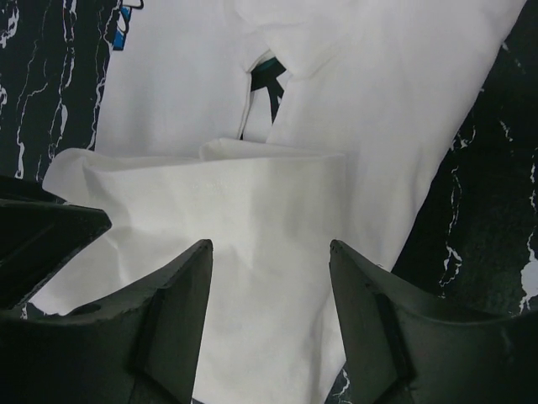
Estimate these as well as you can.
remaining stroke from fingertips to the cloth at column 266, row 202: 4.3 centimetres
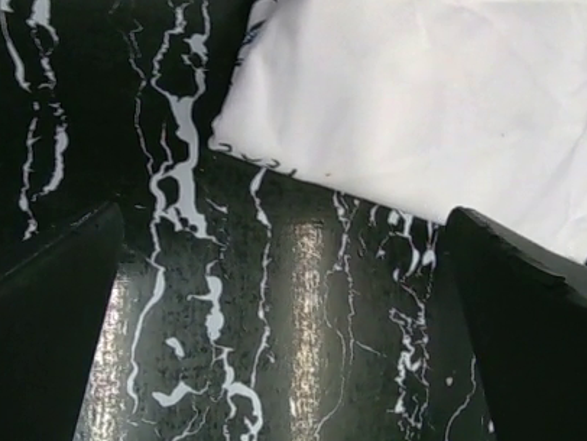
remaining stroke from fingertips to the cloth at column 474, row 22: 12.7 centimetres
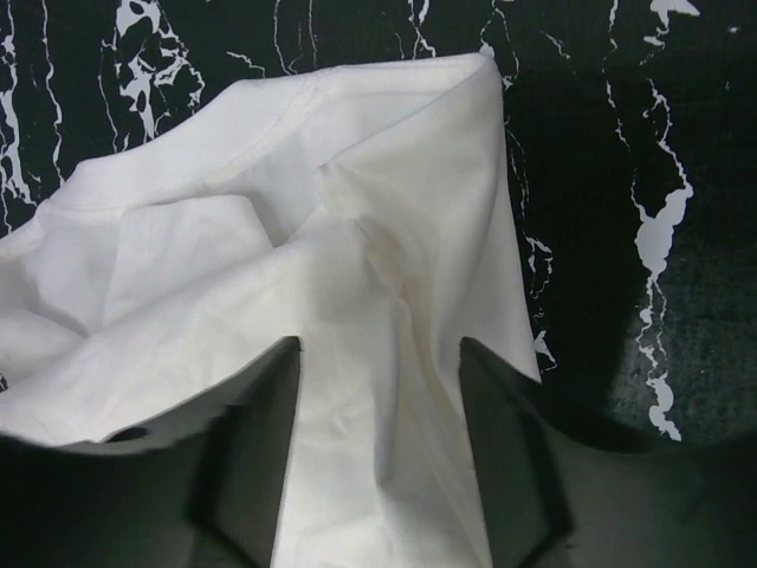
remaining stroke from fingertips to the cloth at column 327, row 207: 4.5 centimetres
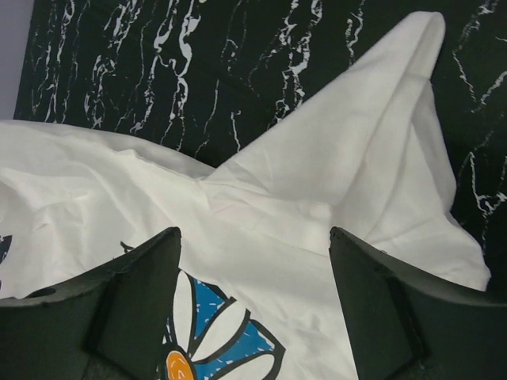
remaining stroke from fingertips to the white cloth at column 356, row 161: 7.7 centimetres
